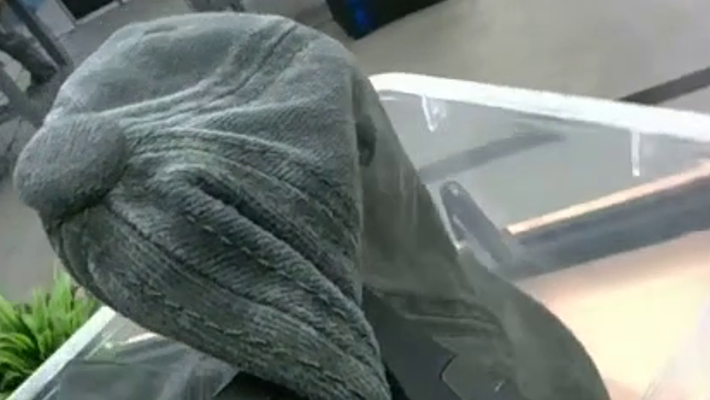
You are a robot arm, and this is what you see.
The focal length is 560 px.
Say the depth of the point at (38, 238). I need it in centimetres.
About 247 cm.
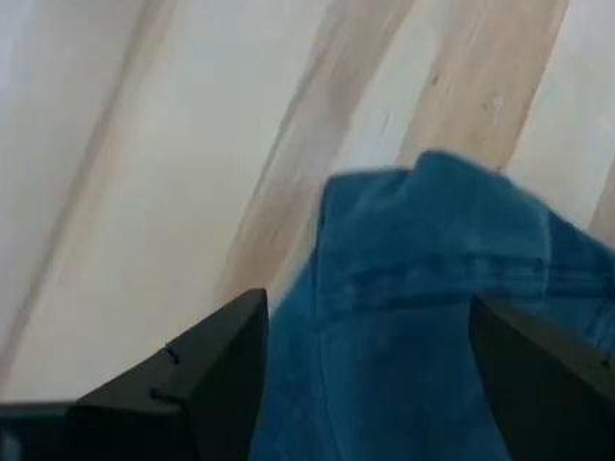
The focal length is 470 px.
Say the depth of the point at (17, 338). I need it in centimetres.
About 16 cm.
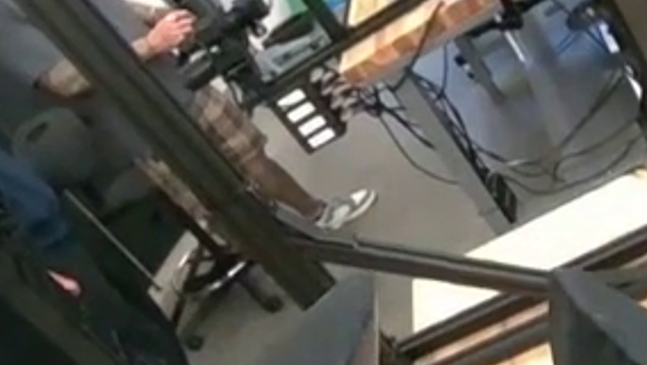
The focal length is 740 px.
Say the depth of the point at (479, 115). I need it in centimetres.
About 281 cm.
